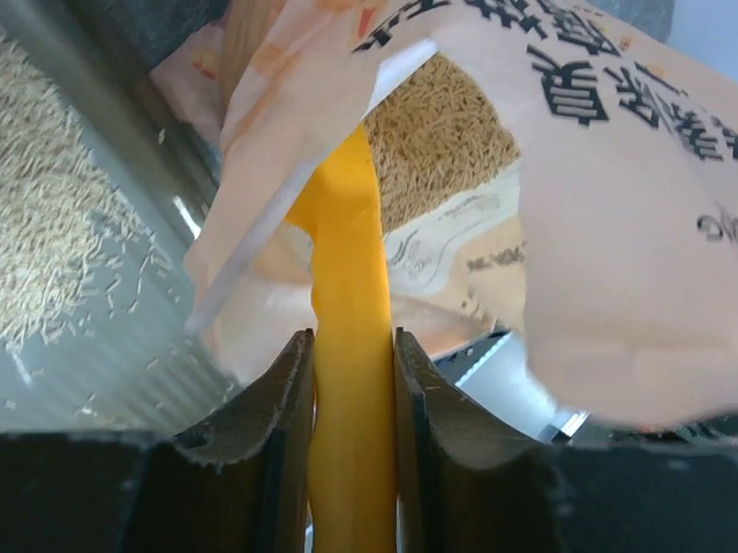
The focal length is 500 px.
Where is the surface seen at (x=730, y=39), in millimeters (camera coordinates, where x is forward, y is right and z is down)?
(576, 416, -273)

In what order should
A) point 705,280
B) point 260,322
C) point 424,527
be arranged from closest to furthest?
point 424,527
point 705,280
point 260,322

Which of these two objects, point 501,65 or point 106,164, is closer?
point 501,65

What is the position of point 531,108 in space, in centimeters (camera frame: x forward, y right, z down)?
(12.7, 4.1, -4.3)

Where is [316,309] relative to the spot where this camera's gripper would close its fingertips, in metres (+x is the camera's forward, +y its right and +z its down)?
(-0.020, -0.009, -0.011)

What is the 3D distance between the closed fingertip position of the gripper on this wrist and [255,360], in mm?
40

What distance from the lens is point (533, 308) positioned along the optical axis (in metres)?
0.116

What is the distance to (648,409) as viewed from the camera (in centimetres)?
11.5

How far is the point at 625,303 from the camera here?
118 mm

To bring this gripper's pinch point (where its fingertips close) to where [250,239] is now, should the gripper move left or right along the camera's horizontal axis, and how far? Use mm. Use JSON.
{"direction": "left", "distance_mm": 27}

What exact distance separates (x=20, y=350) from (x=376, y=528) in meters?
0.238

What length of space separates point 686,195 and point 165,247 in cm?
25.2

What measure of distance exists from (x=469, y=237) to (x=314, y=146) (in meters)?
0.110

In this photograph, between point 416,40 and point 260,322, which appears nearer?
point 416,40

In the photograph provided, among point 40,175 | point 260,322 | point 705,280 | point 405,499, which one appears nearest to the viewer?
point 405,499

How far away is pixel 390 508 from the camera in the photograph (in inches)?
4.30

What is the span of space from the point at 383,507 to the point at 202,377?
0.263 metres

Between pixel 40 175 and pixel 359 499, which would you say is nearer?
pixel 359 499

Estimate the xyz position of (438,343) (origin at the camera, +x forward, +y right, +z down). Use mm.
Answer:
(224, 31, 30)

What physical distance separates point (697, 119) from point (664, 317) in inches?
3.17

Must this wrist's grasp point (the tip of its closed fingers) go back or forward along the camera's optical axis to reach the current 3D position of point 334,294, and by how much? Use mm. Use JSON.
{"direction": "back", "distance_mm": 20}

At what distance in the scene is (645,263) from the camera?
121mm

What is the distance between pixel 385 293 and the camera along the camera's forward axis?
133 millimetres

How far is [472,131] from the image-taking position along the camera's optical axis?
0.249 m

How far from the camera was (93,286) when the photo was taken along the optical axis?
10.54 inches

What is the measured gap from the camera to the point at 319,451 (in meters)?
0.113

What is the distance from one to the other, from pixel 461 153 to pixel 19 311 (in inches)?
9.32
